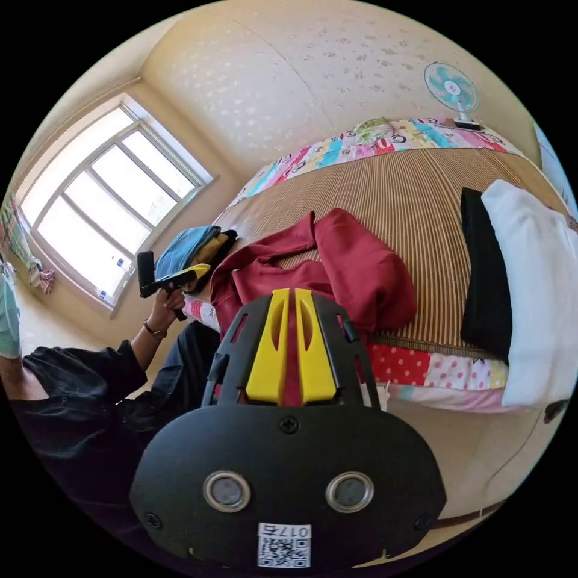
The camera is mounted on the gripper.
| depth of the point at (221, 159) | 2.22 m |
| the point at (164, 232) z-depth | 1.96 m |
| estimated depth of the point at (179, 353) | 0.73 m |
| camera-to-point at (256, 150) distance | 1.98 m |
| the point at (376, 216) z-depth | 0.52 m |
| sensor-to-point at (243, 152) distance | 2.06 m |
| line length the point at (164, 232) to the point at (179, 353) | 2.13 m |
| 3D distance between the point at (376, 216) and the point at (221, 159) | 3.06 m |
